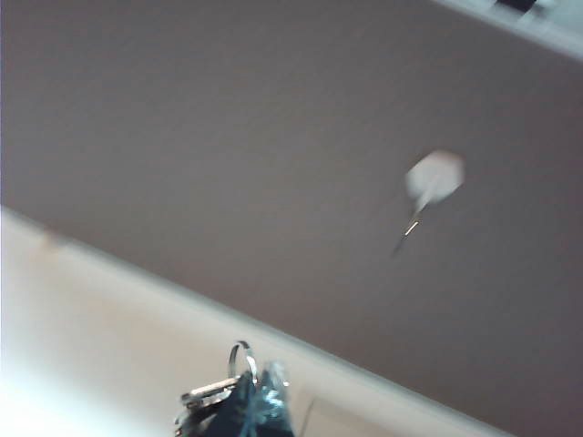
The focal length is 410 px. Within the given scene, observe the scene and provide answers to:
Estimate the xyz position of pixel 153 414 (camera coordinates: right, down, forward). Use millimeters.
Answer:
(-125, 173, 364)

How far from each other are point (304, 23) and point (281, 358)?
32.5 centimetres

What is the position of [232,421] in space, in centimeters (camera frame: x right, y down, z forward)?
(-1.2, 3.8, 7.7)

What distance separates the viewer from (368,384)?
437 mm

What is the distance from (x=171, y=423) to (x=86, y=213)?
20.7 cm

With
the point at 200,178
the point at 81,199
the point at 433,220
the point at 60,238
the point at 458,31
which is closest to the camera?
the point at 458,31

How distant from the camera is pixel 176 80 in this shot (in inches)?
11.17

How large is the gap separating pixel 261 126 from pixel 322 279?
14.5 cm

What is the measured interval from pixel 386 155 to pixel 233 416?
0.22m

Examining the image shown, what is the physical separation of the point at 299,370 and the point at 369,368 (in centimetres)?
7.2

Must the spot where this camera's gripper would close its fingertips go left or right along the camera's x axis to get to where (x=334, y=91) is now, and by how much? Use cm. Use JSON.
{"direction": "right", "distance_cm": 3.3}

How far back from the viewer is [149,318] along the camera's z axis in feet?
1.41

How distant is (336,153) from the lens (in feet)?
0.93

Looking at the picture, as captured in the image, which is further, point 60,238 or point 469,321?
point 60,238

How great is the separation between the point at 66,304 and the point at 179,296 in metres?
0.11

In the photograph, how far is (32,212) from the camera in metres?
0.41

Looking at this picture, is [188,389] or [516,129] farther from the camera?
[188,389]

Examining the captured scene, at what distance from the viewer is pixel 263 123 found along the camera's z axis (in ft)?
0.94

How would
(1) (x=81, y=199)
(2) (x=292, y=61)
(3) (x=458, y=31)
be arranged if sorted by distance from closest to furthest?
(3) (x=458, y=31)
(2) (x=292, y=61)
(1) (x=81, y=199)

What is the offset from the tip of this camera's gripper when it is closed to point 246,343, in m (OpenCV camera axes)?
(-0.043, 0.094, 0.334)

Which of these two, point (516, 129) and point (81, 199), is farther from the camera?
point (81, 199)

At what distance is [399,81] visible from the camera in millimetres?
244

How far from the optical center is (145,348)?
1.328 ft

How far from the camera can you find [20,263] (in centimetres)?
43.3

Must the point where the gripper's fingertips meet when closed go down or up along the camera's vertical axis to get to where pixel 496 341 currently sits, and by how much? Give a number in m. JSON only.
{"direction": "down", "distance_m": 0.066}

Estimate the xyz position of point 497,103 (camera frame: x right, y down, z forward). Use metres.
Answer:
(0.114, -0.064, 0.235)

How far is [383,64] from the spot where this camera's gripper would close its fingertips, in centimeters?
20.1
